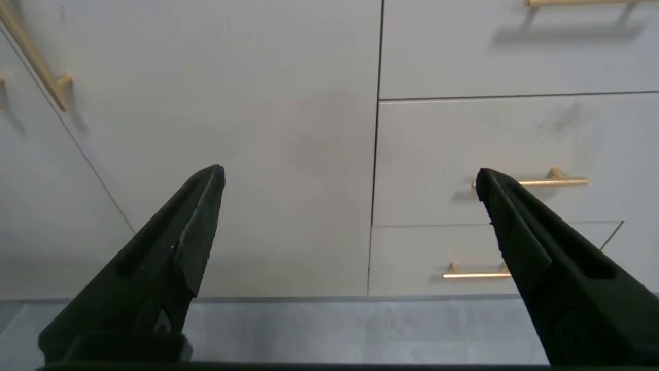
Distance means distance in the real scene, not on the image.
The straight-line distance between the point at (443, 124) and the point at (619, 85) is 19.8 cm.
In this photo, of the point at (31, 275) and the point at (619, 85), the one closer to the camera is the point at (619, 85).
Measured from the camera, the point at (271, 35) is 33.4 cm away.
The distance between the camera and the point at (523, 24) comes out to 33.4 cm.
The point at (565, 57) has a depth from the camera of 35.7 cm.
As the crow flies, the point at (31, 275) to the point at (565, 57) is 95.2 cm.
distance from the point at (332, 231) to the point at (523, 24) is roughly 36.7 cm
